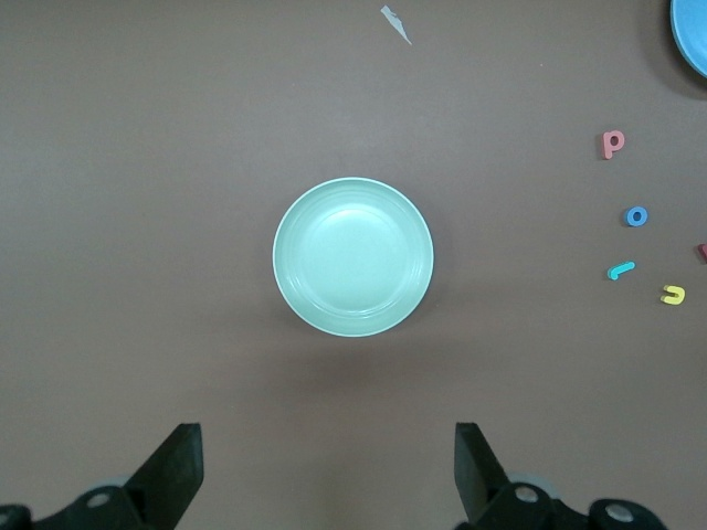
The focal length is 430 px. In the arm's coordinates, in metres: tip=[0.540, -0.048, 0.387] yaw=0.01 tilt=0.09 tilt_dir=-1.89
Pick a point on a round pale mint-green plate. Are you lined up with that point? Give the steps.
Round pale mint-green plate: pixel (351, 248)
Where the gripper would land: (357, 265)
Error right in the picture ≈ -0.007 m
Error up in the picture ≈ 0.022 m
Picture right, in the arm's axes = (cos(yaw), sin(yaw)) = (cos(0.01), sin(0.01)) = (1.000, 0.010)
Picture up, in the arm's axes = (-sin(yaw), cos(yaw)) = (-0.010, 1.000)
Move = error right × picture right + error up × picture up = -0.007 × (1.000, 0.010) + 0.022 × (-0.010, 1.000) = (-0.007, 0.022) m
New position = tip + move = (0.540, -0.048) + (-0.007, 0.022) = (0.533, -0.026) m
Length of the move = √((-0.007)² + 0.022²) = 0.023 m
Lined up (within 0.02 m)? 0.023 ≥ 0.02, so no
